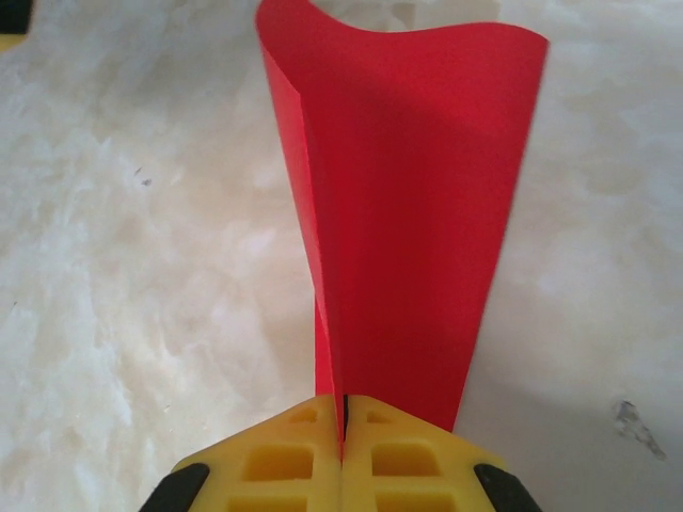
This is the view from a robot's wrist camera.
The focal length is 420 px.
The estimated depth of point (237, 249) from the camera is 143 millimeters.
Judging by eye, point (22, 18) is 98 millimeters from the camera.
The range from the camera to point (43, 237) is 193 millimeters.
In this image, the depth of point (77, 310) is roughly 165 millimeters.
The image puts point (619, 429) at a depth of 85 millimeters.
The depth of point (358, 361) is 109 millimeters.
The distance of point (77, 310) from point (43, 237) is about 53 millimeters.
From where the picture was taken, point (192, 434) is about 125 millimeters away.
